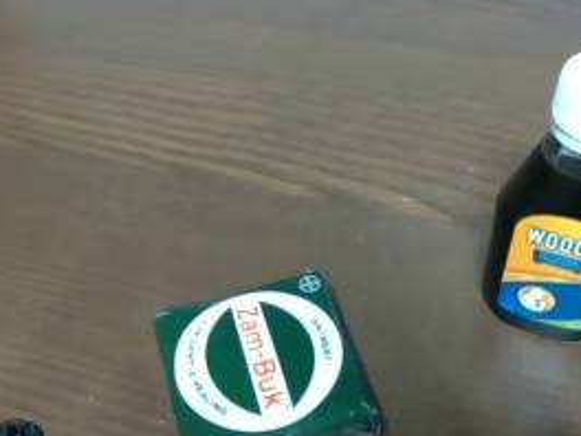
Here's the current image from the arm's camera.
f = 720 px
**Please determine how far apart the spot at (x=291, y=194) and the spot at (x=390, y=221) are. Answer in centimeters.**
My estimate is 4.9 cm.

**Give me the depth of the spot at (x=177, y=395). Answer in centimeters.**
Depth: 23.9 cm.

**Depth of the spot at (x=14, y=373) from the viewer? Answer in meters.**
0.281 m from the camera.

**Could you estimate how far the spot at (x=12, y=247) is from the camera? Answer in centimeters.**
32.7 cm from the camera.

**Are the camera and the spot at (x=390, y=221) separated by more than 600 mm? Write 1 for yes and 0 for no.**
0

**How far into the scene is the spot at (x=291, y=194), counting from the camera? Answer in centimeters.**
The camera is 34.0 cm from the spot at (x=291, y=194).

